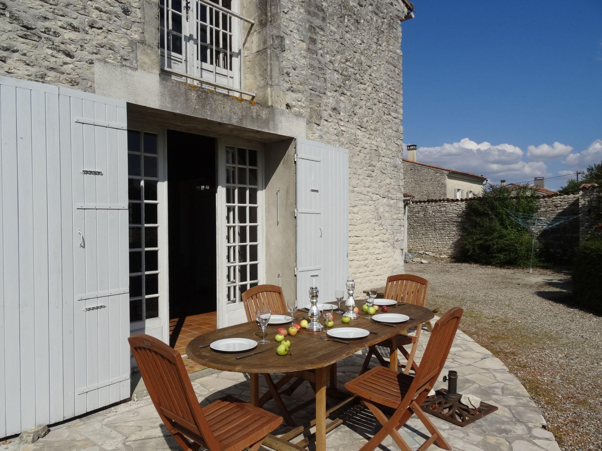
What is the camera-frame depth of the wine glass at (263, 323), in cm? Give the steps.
Edges: (263, 308), (263, 343)
Real span parallel to the image plane: about 21.5 cm
Span in the image = 343 - 308 = 35 px
Focal length: about 410 px
Depth = focal length * real span / span in the image = 410 * 21.5 / 35 = 251.9 cm
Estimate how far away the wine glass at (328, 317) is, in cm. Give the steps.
Edges: (329, 303), (327, 328)
Real span parallel to the image plane: about 16.2 cm
Span in the image = sqrt((329 - 327)^2 + (328 - 303)^2) = 25 px
Depth = focal length * real span / span in the image = 410 * 16.2 / 25 = 265.7 cm
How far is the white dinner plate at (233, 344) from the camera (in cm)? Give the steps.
Edges: (209, 346), (257, 343)
Real span parallel to the image plane: about 26.9 cm
Span in the image = sqrt((257 - 209)^2 + (346 - 343)^2) = 48 px
Depth = focal length * real span / span in the image = 410 * 26.9 / 48 = 229.8 cm
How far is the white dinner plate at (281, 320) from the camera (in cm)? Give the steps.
Edges: (268, 319), (292, 319)
Real span parallel to the image plane: about 16.4 cm
Span in the image = 292 - 268 = 24 px
Depth = focal length * real span / span in the image = 410 * 16.4 / 24 = 280.2 cm
